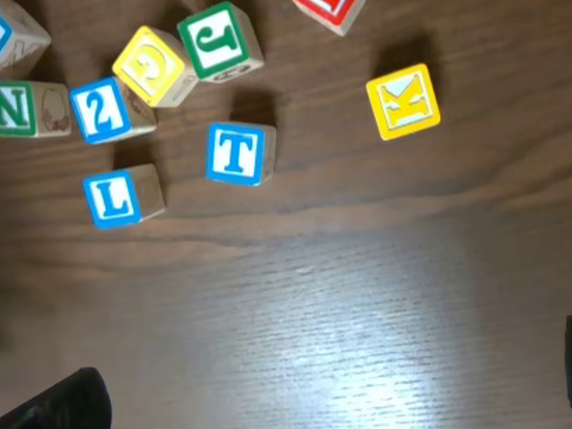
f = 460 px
Q: If you measured from the camera, would the spot at pixel (x=512, y=240) or the spot at pixel (x=276, y=311) be closer?
A: spot at pixel (x=512, y=240)
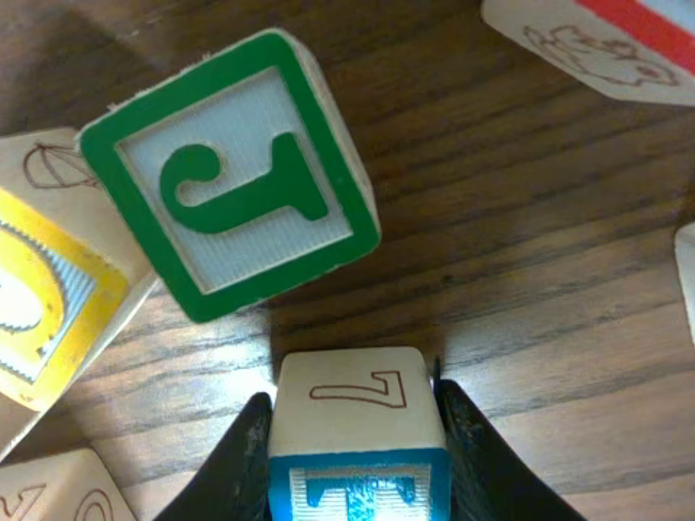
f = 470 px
Q: If you measured from the camera, would the spot at pixel (x=526, y=62) or the spot at pixel (x=435, y=348) be closer?
A: spot at pixel (x=526, y=62)
